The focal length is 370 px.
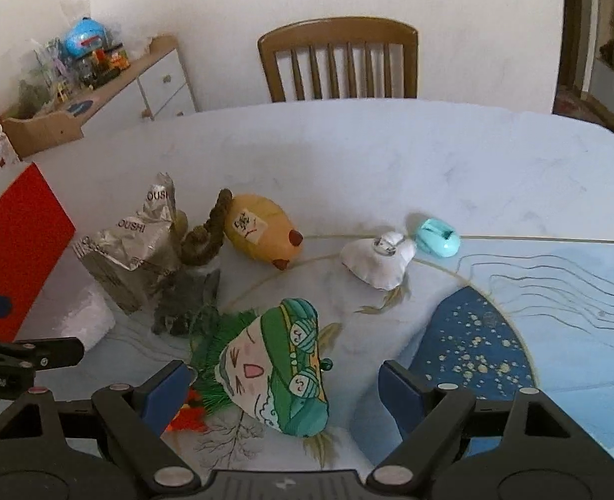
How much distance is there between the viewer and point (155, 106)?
0.941 metres

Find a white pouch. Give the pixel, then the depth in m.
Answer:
(380, 261), 0.264 m

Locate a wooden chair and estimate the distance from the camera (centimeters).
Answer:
(338, 64), 101.7 centimeters

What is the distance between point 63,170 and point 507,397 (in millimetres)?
693

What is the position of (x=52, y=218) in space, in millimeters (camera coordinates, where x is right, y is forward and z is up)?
(-288, 354, 42)

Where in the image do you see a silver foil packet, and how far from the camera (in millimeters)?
(133, 249), 248 millimeters

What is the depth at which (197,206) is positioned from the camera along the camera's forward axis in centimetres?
38.7

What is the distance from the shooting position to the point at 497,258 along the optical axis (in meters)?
0.284

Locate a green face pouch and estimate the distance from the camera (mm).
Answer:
(283, 374), 194 mm

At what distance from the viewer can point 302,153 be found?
1.417ft

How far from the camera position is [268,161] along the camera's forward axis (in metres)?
0.429

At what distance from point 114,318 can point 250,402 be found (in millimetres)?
164

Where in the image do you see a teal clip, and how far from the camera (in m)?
(438, 239), 0.282 m

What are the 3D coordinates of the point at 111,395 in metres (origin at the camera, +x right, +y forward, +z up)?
(-0.049, 0.079, -0.036)

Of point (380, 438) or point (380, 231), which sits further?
point (380, 231)

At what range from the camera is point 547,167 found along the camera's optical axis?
1.201 ft

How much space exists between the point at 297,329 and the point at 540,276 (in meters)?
0.208

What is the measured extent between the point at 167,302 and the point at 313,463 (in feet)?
0.540

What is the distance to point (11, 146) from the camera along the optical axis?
0.563 m

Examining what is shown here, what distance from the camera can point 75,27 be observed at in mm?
876

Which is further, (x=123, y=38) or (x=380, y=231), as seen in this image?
(x=123, y=38)

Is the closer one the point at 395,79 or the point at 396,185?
the point at 396,185

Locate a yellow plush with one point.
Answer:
[261, 234]
